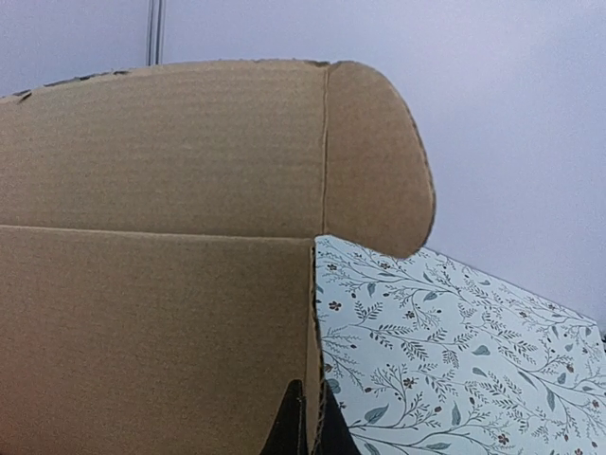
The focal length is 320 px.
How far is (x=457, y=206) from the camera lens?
1.692 feet

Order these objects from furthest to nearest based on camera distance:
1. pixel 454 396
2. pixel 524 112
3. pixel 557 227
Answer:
pixel 557 227 > pixel 524 112 > pixel 454 396

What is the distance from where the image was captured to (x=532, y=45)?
0.348 metres

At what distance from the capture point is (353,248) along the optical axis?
1.773ft

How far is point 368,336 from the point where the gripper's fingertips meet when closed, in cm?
31.3

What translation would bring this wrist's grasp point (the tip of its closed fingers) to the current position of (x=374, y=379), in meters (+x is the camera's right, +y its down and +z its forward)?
(0.077, 0.120, 0.237)

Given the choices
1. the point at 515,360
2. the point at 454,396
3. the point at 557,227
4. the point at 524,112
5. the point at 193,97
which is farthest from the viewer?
the point at 557,227

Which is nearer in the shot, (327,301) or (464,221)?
(327,301)

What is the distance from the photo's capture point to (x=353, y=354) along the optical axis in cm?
35.8

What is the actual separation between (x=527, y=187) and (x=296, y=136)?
505 millimetres

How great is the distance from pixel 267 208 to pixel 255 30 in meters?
0.602

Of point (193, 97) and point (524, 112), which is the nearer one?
point (193, 97)

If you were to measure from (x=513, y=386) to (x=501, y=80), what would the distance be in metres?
0.439

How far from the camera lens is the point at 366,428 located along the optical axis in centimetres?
27.7

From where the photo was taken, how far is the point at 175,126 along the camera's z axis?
3.71 inches

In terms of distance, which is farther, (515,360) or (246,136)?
(515,360)

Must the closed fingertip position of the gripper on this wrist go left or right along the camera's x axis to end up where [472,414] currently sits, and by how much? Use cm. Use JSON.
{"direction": "right", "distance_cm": 19.0}

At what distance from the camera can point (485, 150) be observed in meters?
0.455

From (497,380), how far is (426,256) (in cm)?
26.3

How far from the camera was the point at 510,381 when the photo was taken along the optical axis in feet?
1.083

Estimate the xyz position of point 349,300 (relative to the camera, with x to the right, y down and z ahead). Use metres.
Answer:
(0.062, 0.102, 0.434)

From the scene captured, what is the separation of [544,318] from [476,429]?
28.7 centimetres

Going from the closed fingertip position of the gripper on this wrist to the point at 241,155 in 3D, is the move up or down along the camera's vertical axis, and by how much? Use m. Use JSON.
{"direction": "up", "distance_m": 0.074}

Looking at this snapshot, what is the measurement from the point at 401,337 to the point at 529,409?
205 mm

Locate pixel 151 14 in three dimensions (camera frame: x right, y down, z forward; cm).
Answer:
(-38.4, -52.8, 62.6)

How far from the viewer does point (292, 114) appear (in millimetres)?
94

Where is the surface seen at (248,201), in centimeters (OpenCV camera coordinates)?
(-1.8, -0.8, 10.0)
